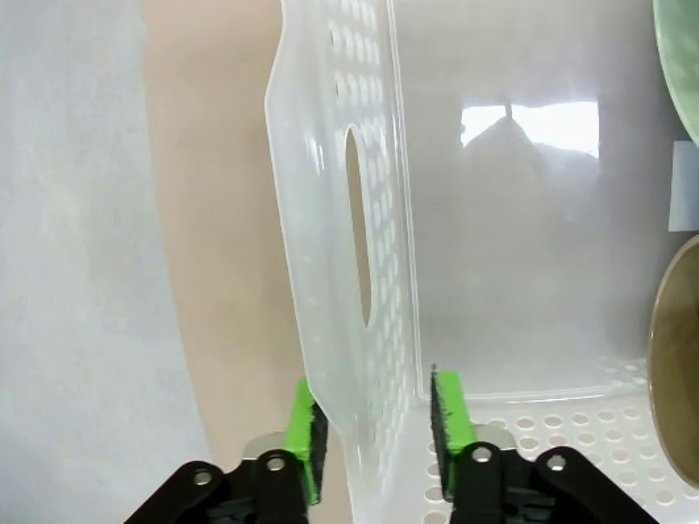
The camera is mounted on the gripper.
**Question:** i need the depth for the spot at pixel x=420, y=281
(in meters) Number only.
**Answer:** 0.184

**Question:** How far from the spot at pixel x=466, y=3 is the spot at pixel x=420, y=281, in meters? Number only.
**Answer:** 0.105

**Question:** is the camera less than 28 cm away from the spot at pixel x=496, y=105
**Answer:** Yes.

